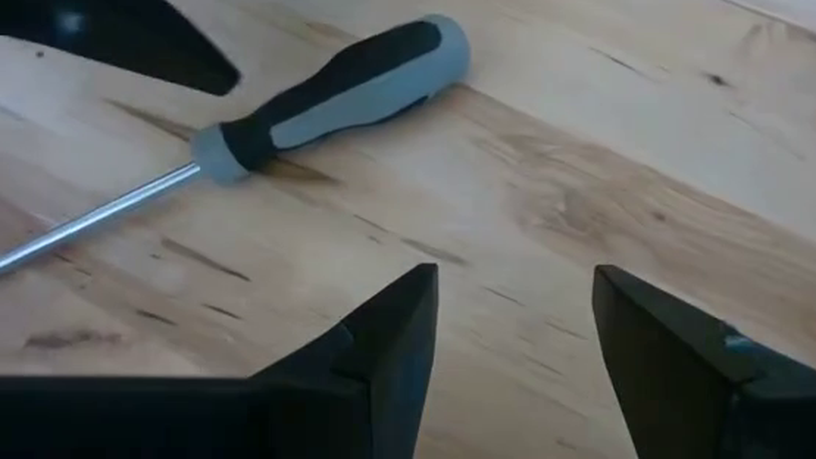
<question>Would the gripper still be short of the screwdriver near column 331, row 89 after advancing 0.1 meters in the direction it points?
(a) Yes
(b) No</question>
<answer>b</answer>
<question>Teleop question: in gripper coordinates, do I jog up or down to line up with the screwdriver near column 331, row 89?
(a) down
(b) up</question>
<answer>b</answer>
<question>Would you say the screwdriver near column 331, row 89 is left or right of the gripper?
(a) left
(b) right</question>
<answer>a</answer>
